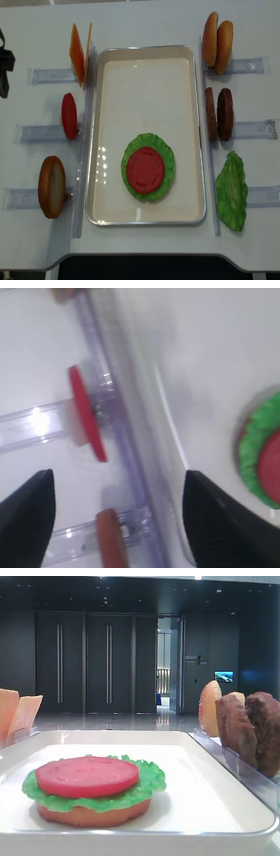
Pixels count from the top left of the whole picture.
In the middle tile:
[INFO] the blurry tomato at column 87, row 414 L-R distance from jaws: 0.02 metres to the left
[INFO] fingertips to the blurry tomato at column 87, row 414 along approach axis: 0.08 metres
